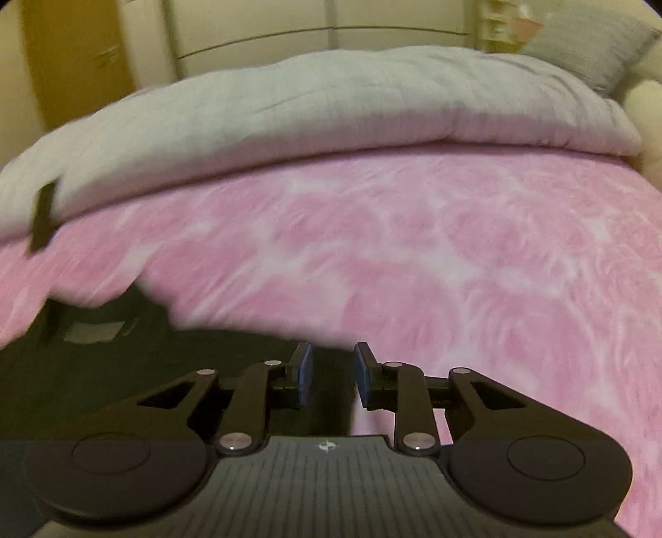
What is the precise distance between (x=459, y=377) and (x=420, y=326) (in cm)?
15.0

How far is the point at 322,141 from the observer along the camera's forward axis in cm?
43.4

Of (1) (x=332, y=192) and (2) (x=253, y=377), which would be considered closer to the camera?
(2) (x=253, y=377)

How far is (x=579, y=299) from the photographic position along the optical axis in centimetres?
22.9

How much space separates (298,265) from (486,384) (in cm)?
22.9

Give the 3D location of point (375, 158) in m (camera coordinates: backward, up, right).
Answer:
(-0.438, 0.190, 0.067)

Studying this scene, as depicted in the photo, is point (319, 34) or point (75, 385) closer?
point (75, 385)

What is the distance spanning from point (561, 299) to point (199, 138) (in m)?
0.514

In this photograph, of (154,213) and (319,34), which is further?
(319,34)

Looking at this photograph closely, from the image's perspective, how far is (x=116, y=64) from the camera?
113.9 centimetres

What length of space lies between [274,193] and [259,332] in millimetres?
226

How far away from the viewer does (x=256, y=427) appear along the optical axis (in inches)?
2.49

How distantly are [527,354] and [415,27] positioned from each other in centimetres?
177.5

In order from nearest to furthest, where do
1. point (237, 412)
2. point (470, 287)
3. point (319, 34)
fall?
point (237, 412), point (470, 287), point (319, 34)

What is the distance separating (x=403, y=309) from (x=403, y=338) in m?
0.028

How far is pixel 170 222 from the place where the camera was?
0.371 metres

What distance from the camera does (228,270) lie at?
29.5cm

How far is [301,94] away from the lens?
40.8 centimetres

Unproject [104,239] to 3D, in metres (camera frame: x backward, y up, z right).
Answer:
(-0.368, 0.066, -0.336)

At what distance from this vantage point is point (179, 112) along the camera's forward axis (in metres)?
0.432

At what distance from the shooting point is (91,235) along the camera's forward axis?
38.5cm

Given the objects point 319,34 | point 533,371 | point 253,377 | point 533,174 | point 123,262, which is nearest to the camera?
point 253,377

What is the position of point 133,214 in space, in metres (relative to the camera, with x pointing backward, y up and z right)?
(-0.405, 0.108, -0.309)
